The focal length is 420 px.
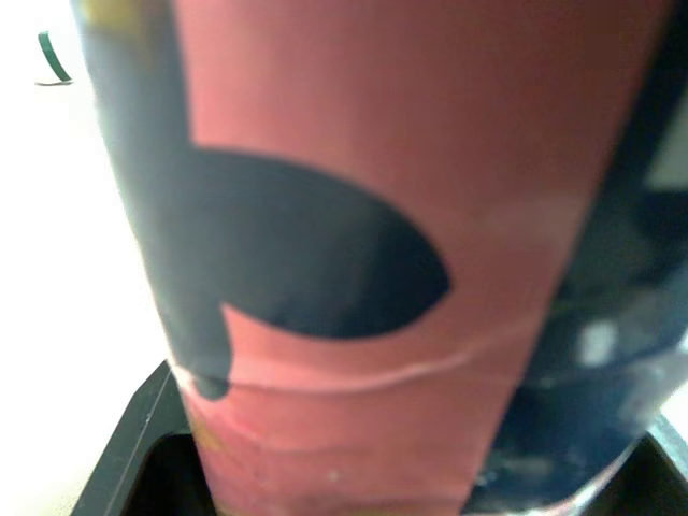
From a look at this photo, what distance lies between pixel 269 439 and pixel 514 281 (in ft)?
0.123

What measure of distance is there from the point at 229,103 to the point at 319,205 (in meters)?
0.013

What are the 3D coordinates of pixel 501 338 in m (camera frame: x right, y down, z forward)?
(0.018, 0.009, 0.047)

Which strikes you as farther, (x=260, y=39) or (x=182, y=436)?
(x=182, y=436)

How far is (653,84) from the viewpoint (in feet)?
0.121

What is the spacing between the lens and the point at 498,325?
0.047 metres

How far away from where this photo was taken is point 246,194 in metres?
0.044

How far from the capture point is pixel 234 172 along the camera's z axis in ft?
0.141

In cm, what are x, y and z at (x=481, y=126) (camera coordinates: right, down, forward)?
(1.2, -1.2, 3.9)

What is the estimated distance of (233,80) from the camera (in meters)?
0.040

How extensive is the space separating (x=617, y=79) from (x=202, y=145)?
4.0 cm

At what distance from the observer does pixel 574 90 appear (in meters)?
0.038

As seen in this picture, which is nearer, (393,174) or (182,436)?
(393,174)

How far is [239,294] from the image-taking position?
4.9 cm

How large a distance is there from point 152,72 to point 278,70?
0.54 inches

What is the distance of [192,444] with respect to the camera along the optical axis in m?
0.062

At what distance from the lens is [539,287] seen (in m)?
0.045

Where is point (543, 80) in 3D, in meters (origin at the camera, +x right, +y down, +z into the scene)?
(0.018, -0.016, 0.037)
